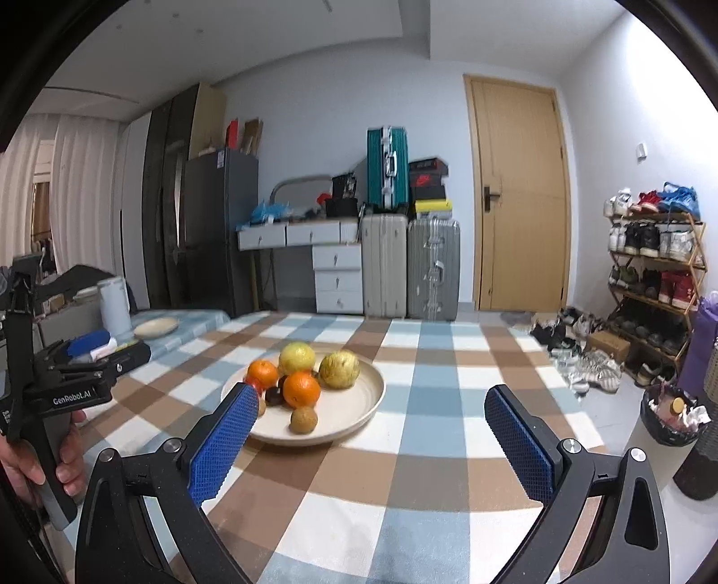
Measured in 3D, the distance from the surface at (x=273, y=151) to the surface at (x=158, y=197) is 1.31 metres.
The camera depth at the surface at (x=235, y=147) is 2.04 metres.
Of the surface at (x=158, y=197) and the surface at (x=348, y=408), nearest the camera position is the surface at (x=348, y=408).
From where the picture was taken, the surface at (x=291, y=119) is about 2.09 metres away.
Looking through the camera, the surface at (x=497, y=186) is about 2.05 metres away.
The estimated distance from the surface at (x=497, y=186) to the surface at (x=348, y=408) is 2.40 metres.
The vector from the surface at (x=339, y=140) to the surface at (x=235, y=147) has a length of 1.00 metres.
In this image, the depth of the surface at (x=273, y=151) is roughly 2.20 metres.
